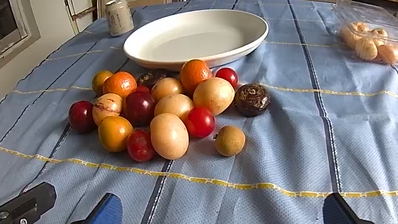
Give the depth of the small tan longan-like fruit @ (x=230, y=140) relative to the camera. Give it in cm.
23

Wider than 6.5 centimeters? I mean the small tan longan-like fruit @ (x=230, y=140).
No

